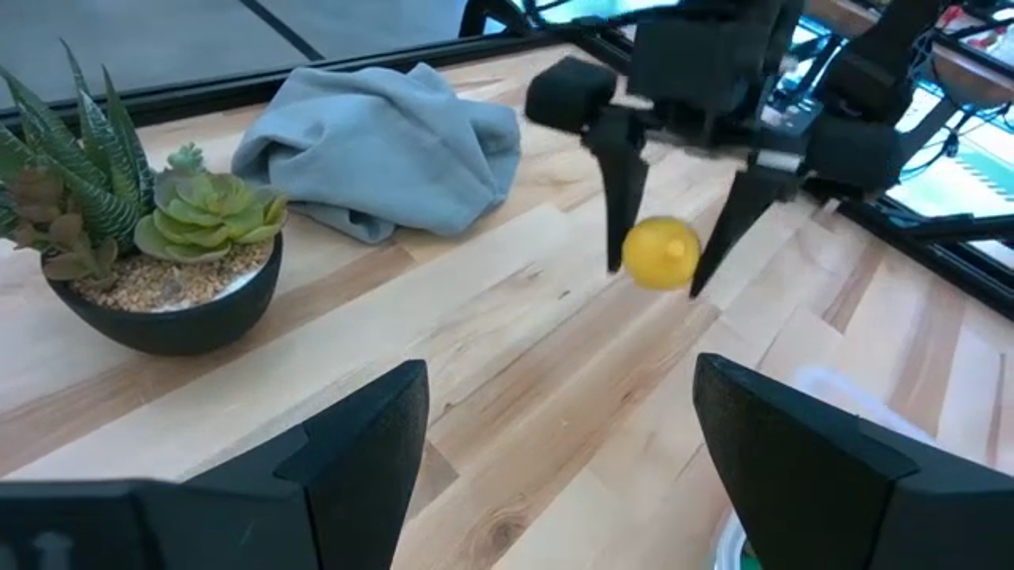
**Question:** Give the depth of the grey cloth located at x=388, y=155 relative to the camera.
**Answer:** ~36.5 centimeters

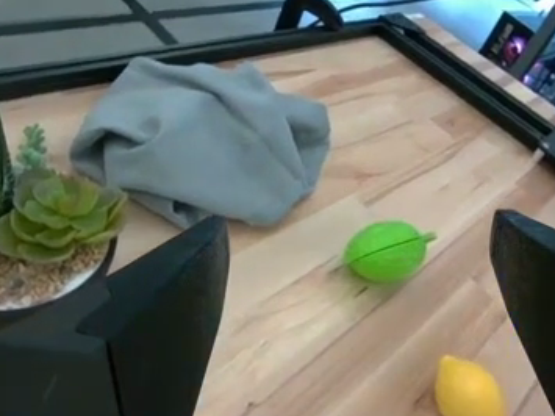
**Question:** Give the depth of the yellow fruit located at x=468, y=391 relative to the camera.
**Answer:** ~33.2 centimeters

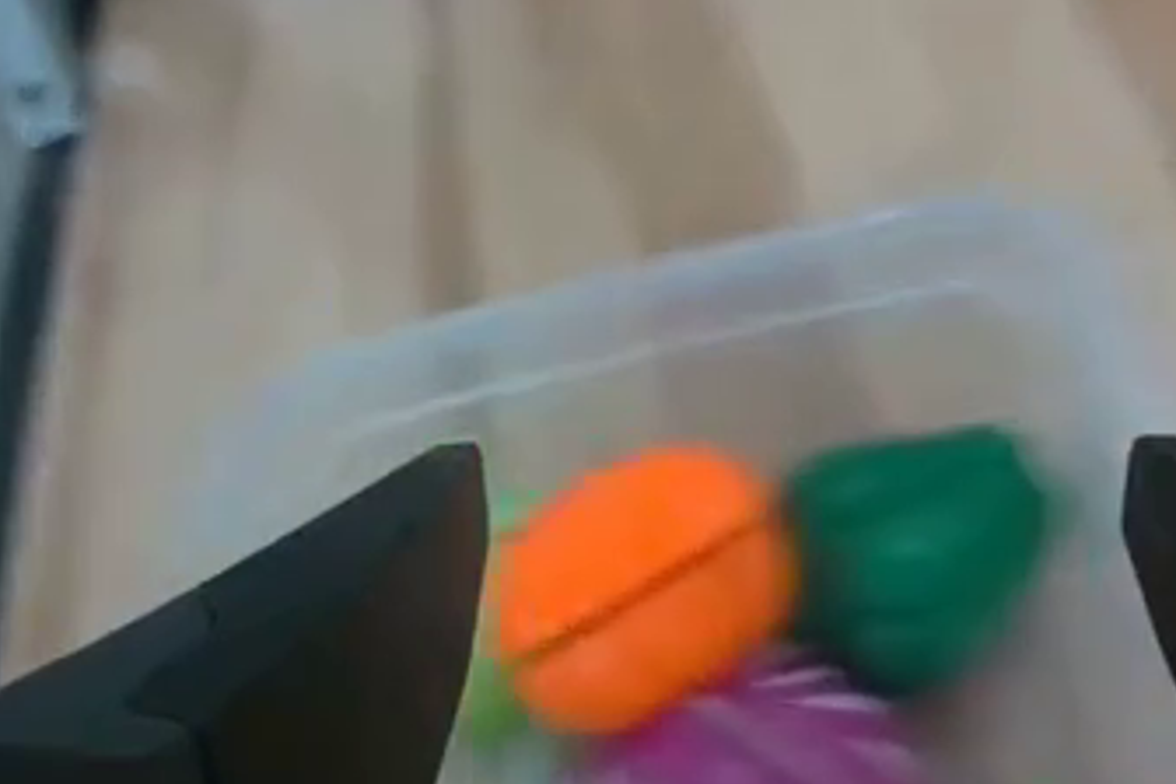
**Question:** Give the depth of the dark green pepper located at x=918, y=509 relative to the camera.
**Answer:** ~19.2 centimeters

